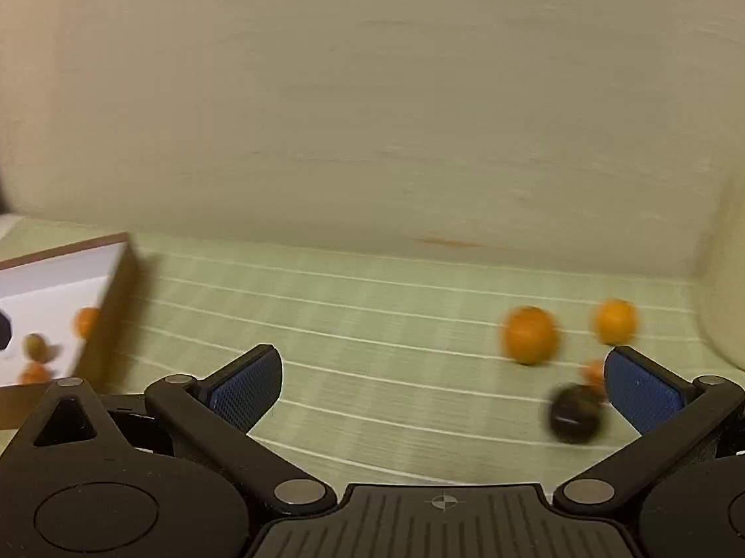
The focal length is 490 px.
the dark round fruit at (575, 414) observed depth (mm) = 259
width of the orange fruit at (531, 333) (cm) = 4
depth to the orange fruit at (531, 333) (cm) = 31
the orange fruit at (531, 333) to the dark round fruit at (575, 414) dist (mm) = 64
